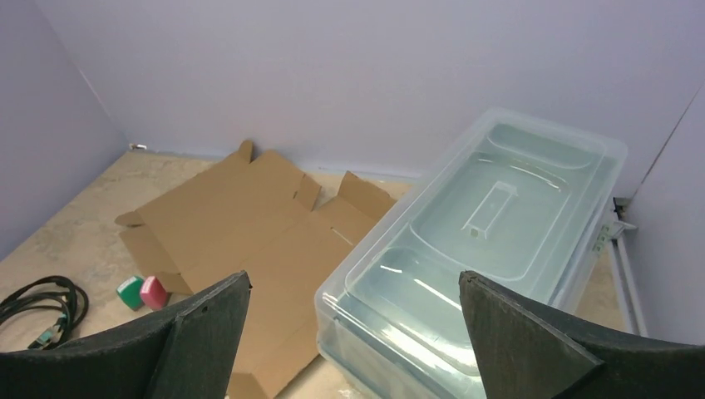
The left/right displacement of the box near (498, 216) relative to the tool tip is 152 millimeters right.
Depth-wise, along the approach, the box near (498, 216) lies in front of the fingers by 174 millimeters.
